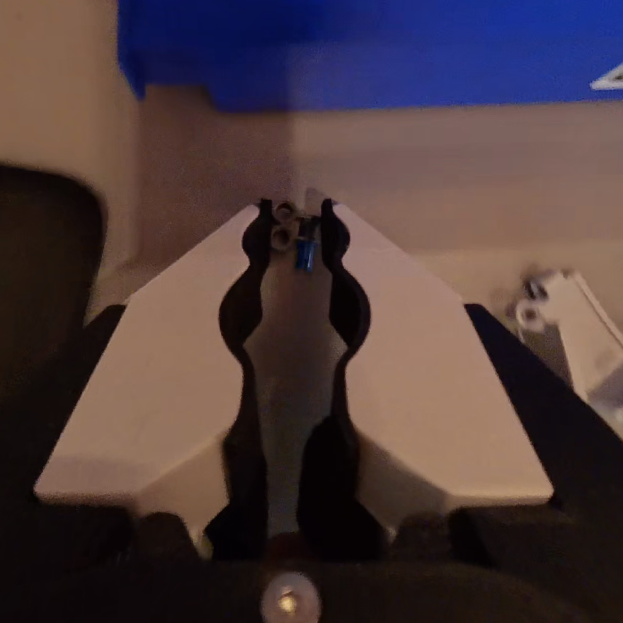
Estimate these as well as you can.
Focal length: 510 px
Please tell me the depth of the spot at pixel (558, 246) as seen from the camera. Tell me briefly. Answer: Somewhere near 166 mm.
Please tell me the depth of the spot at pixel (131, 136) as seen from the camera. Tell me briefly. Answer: Somewhere near 151 mm.
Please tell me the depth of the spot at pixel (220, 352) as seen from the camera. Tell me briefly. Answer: Somewhere near 84 mm.
